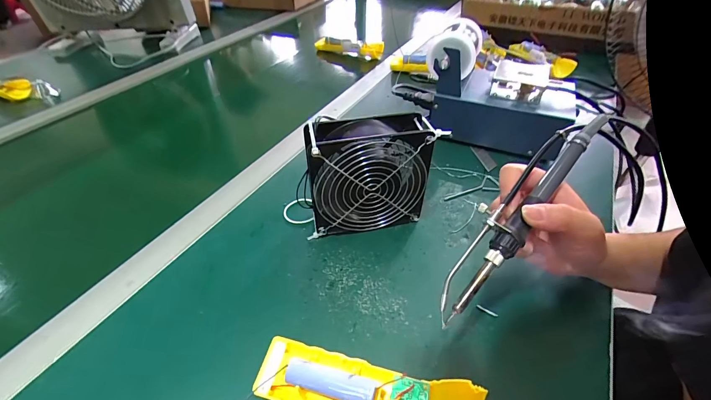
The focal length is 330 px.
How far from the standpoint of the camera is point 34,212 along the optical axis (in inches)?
52.88

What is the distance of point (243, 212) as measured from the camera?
0.40 metres

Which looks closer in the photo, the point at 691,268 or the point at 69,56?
the point at 691,268

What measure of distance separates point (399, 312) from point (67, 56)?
38.55 inches

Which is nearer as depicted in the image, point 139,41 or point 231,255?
point 231,255

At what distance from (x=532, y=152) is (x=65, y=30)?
1071 mm

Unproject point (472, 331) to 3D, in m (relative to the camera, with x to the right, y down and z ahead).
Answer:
(0.105, 0.117, 0.294)

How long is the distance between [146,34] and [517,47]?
2.938ft

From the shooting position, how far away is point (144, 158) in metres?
1.15

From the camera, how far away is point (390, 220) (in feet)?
1.21

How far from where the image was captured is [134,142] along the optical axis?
106.7 cm

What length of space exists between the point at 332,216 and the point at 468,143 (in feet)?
0.84

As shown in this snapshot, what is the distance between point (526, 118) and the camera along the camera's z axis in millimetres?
459

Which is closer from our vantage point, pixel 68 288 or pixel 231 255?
pixel 231 255

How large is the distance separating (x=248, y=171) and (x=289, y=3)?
33.24 inches

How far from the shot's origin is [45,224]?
4.543ft

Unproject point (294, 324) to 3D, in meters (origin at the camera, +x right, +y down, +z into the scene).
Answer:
(-0.055, 0.112, 0.297)

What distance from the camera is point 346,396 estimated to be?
23.3 centimetres

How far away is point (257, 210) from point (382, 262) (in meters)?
0.17

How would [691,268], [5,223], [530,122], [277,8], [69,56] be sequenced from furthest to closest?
1. [5,223]
2. [277,8]
3. [69,56]
4. [530,122]
5. [691,268]

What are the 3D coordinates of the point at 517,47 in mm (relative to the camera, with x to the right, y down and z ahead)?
(333, -313, 676)

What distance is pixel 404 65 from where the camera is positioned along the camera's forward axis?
2.095 feet

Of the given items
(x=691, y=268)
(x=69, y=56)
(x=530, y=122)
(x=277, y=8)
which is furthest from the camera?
(x=277, y=8)
